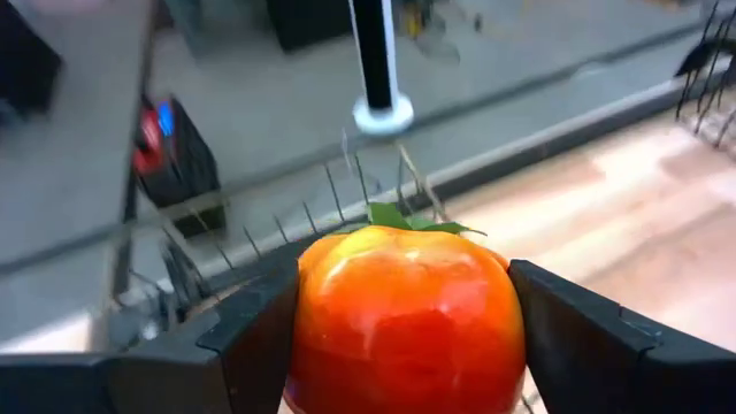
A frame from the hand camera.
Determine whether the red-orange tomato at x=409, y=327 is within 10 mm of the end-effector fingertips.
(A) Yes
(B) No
B
